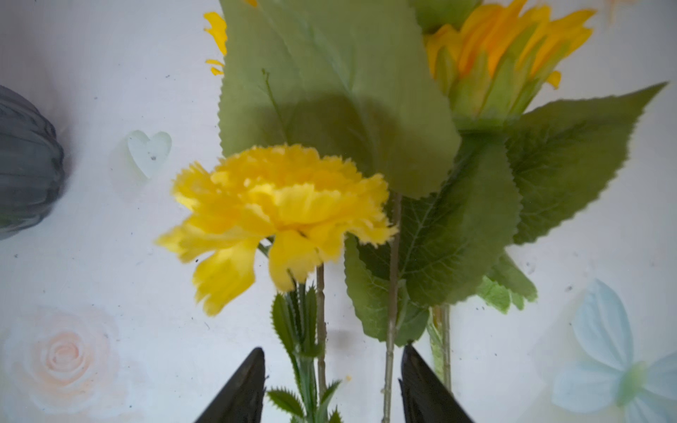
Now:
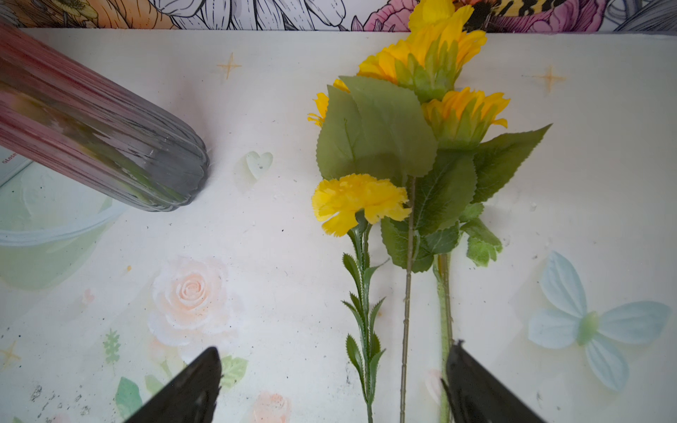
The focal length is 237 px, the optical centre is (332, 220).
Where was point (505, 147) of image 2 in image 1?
[566, 129]
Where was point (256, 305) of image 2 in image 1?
[166, 374]
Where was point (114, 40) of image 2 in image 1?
out of view
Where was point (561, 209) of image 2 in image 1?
[612, 217]
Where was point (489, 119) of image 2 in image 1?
[547, 72]
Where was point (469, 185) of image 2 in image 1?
[505, 213]
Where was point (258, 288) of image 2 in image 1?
[167, 349]
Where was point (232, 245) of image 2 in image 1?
[119, 286]
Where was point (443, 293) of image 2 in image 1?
[438, 347]
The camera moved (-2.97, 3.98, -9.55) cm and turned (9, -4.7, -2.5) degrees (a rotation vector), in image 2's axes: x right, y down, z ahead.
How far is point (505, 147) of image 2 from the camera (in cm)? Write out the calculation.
In image 1: (566, 129)
Lens distortion: small
With the camera's turn undone = (566, 129) rotated by (-9, 4.7, 2.5) degrees = (599, 174)
Shift in x = 599 - 505 = 94 px
Pixels from centre = 599 - 332 = 267 px
Depth = (focal length * move right - pixels from centre * move ahead) / shift = (237 * (-2.97) - 267 * (-9.55)) / 94 = (-703.89 - (-2549.85)) / 94 = 1845.96 / 94 = 19.6 cm
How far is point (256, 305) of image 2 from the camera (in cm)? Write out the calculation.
In image 1: (166, 374)
Lens distortion: small, but non-square pixels can throw off triangulation
Estimated depth ~ 26.1 cm
